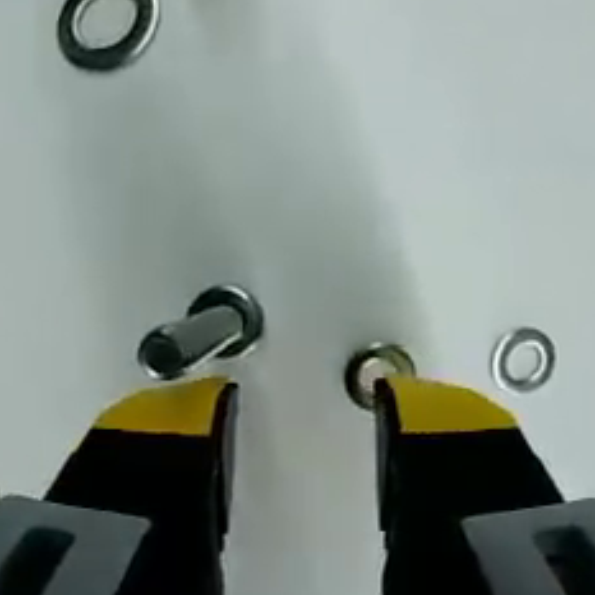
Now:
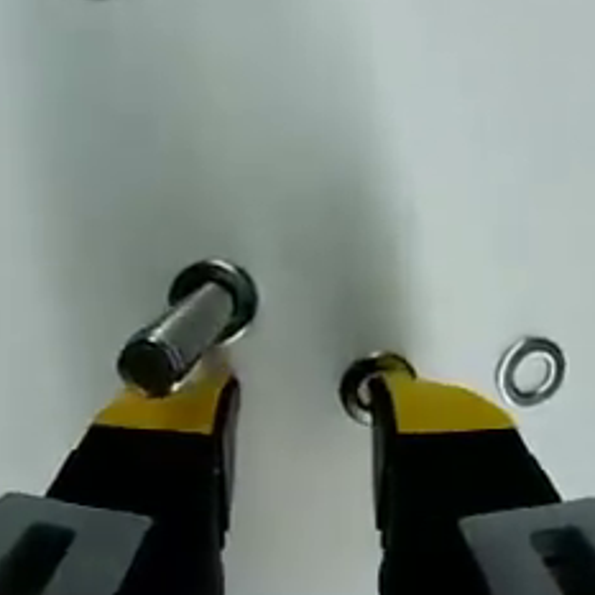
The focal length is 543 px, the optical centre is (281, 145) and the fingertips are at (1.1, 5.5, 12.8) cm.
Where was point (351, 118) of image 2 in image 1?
[336, 154]
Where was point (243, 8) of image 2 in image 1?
[229, 70]
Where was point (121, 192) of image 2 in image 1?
[137, 238]
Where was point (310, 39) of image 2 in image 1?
[288, 90]
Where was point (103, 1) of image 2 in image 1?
[107, 76]
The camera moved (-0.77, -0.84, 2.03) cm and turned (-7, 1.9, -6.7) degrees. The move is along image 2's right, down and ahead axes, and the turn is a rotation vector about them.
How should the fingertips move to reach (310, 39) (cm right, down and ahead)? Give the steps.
In image 1: (288, 90)
Lens distortion: small
Without the rotation = (288, 90) rotated by (7, -1.9, 6.7) degrees = (280, 22)
Disparity in x = 280 - 310 = -30 px
Pixels from centre = 280 - 281 = -1 px
Depth = (focal length * move right - pixels from centre * move ahead) / disparity = (543 * (-0.77) - (-1) * 2.03) / (-30) = (-418.11 - (-2.03)) / (-30) = -416.08 / (-30) = 13.9 cm
Right of the camera = (x - centre x) * depth / focal length = (310 - 281) * 13.9 / 543 = 0.7 cm
Down from the camera = (y - centre y) * depth / focal length = (39 - 145) * 13.9 / 543 = -2.7 cm
Offset = (right, down, depth) - fingertips = (0.7, -2.7, 13.9) - (1.1, 5.5, 12.8) = (-0.4, -8.2, 1.1) cm
Between the fingers? no
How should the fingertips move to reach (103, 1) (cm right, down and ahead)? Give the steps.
In image 1: (107, 76)
Lens distortion: too large to triangulate
Estimated depth ~ 13.9 cm
Right of the camera ~ -4.9 cm
Down from the camera ~ -3.9 cm
Offset = (right, down, depth) - fingertips = (-4.9, -3.9, 13.9) - (1.1, 5.5, 12.8) = (-6.0, -9.4, 1.1) cm
Between the fingers? no
